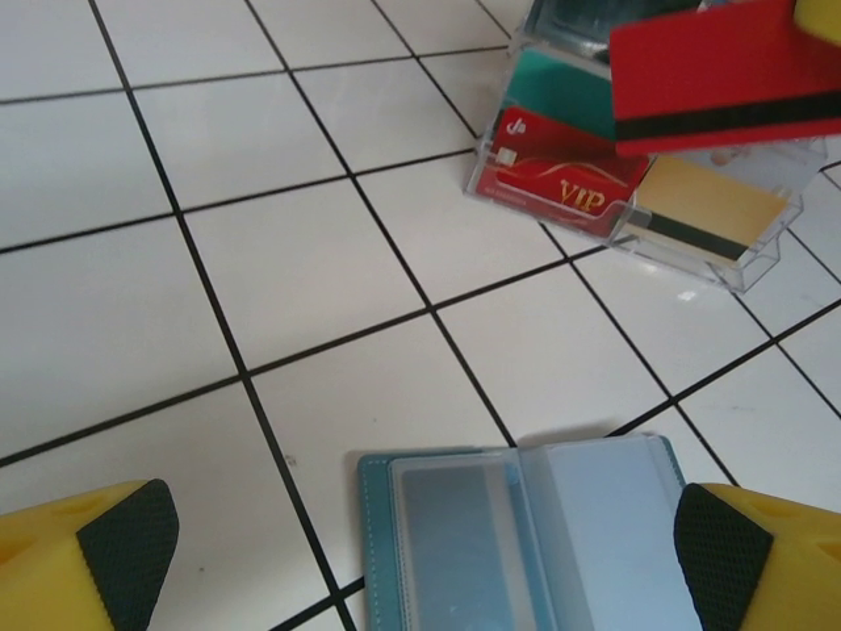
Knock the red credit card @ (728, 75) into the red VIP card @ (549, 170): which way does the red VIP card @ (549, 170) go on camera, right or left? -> left
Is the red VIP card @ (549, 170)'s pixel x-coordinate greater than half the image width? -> yes
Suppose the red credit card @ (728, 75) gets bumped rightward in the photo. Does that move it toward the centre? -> no
